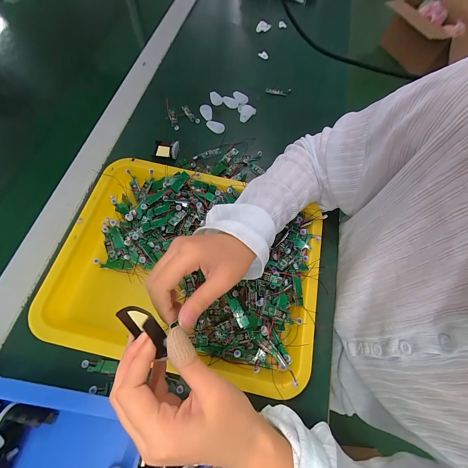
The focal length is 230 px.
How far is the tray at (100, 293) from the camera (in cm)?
30.7
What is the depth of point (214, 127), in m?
0.426
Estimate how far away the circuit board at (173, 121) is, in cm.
43.7
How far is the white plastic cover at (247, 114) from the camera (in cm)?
44.7
